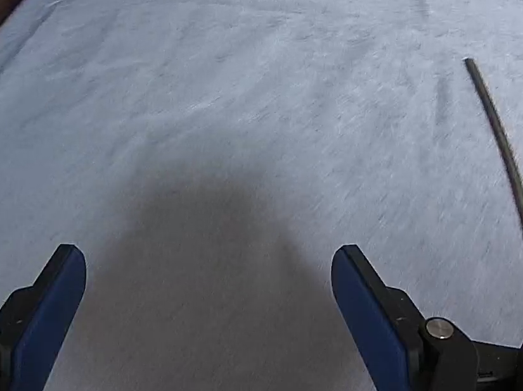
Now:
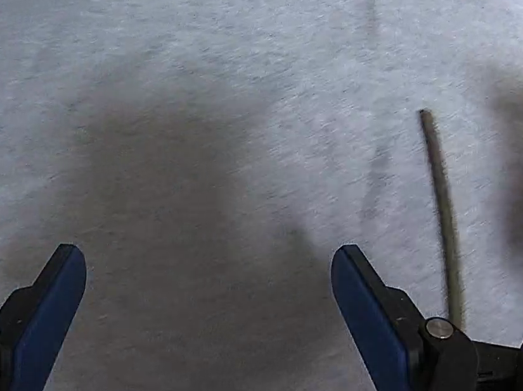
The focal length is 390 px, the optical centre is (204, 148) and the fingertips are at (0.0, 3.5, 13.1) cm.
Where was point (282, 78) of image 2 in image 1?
[367, 40]
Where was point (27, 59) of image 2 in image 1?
[174, 32]
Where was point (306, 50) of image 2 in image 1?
[380, 24]
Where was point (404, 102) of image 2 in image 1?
[452, 55]
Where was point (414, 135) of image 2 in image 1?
[464, 77]
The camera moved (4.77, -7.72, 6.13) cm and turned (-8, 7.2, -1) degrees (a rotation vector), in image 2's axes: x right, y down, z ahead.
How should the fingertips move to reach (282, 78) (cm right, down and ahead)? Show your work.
Same point in image 1: (367, 40)
Lens distortion: too large to triangulate
Estimated depth ≈ 19.9 cm
Right of the camera ≈ 4.1 cm
Down from the camera ≈ -3.7 cm
From the fingertips = (right, down, depth) - fingertips = (4.1, -3.7, 19.9) - (0.0, 3.5, 13.1) = (4.1, -7.2, 6.8) cm
Is that point where the fingertips would close? no
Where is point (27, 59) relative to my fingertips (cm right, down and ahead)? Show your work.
Same point in image 1: (174, 32)
Lens distortion: too large to triangulate
Estimated depth ≈ 21.1 cm
Right of the camera ≈ -10.6 cm
Down from the camera ≈ -5.4 cm
From the fingertips = (right, down, depth) - fingertips = (-10.6, -5.4, 21.1) - (0.0, 3.5, 13.1) = (-10.6, -8.9, 8.0) cm
Is that point where the fingertips would close? no
